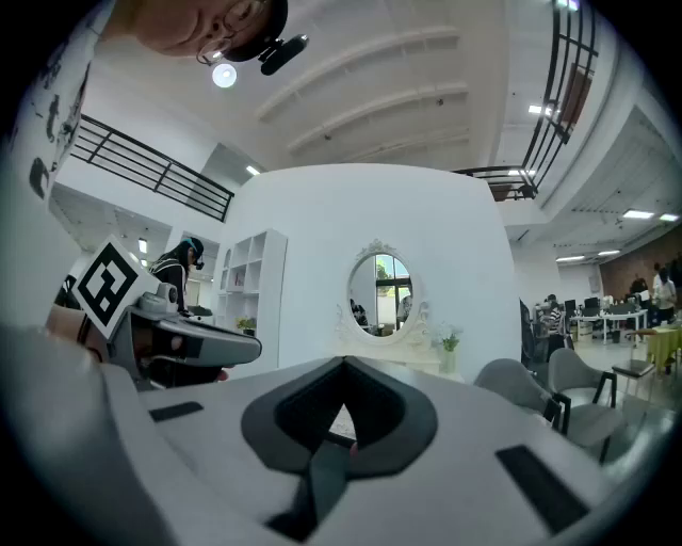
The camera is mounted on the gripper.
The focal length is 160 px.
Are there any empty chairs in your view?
Yes, there are empty grey chairs on the right.
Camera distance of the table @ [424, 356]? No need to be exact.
0.8 meters
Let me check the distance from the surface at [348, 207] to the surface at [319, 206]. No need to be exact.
0.4 meters
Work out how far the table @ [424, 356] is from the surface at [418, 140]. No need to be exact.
5.0 meters
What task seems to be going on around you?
Someone wearing a head-mounted device seems to be using hand-held grippers, perhaps to record a demonstration, but the exact task isn't clear.
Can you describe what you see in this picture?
A wide fisheye view from a gripper shows a bright, high-ceilinged room with a white wall, a framed mirror, shelves, grey chairs, and several people, some of them near desks in the background.
